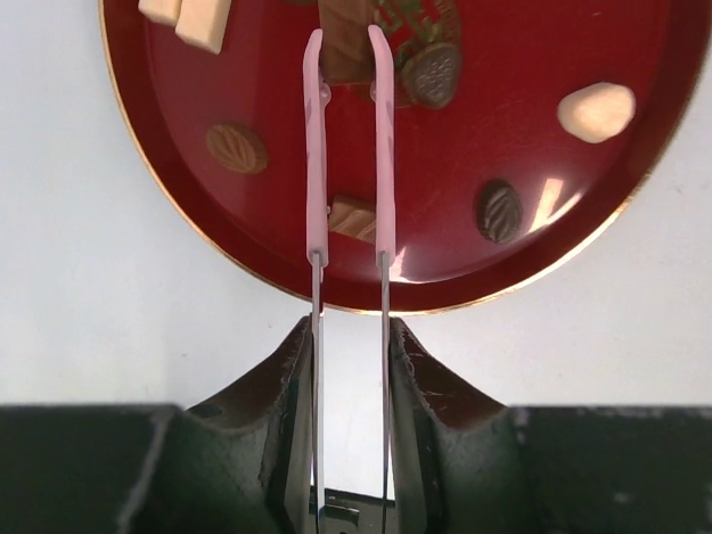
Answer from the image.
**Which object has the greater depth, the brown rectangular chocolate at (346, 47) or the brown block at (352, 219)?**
The brown block

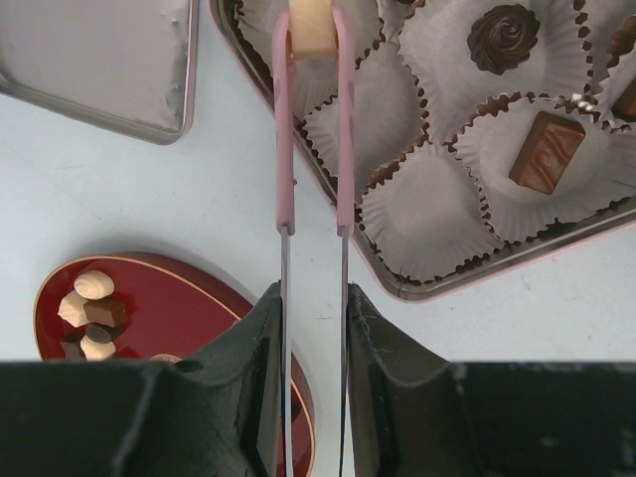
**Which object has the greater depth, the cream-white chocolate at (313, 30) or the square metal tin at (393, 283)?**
The square metal tin

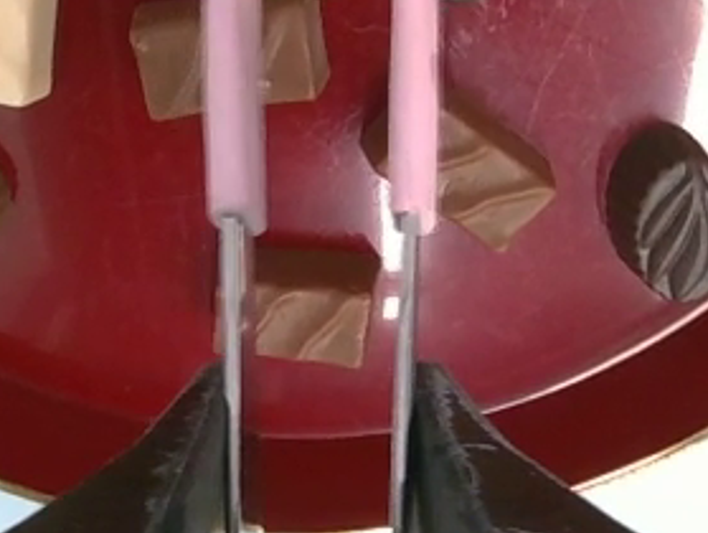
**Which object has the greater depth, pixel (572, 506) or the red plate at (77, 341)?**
The red plate at (77, 341)

